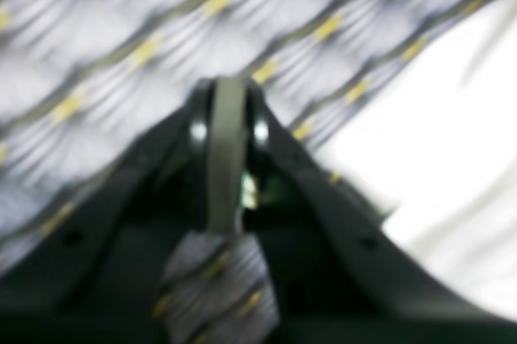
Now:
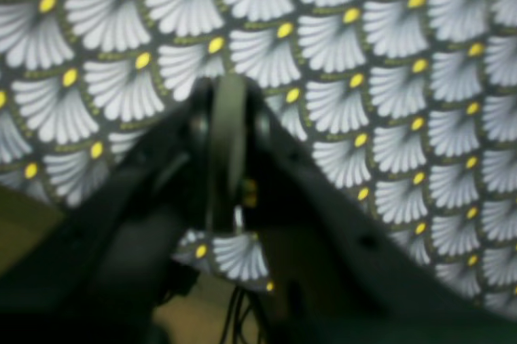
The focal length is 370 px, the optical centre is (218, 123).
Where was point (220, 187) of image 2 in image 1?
on the gripper
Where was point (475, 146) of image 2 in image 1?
hidden
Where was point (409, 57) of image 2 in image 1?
out of view
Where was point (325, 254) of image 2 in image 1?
on the gripper
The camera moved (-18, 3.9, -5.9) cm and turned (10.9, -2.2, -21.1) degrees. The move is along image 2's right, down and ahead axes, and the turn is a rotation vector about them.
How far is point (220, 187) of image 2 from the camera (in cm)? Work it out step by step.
In image 1: it moves with the camera, so can't triangulate
Estimated depth ≈ 10.1 cm
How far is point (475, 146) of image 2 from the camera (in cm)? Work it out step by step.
In image 1: hidden, so can't triangulate
Estimated depth ≈ 17.4 cm
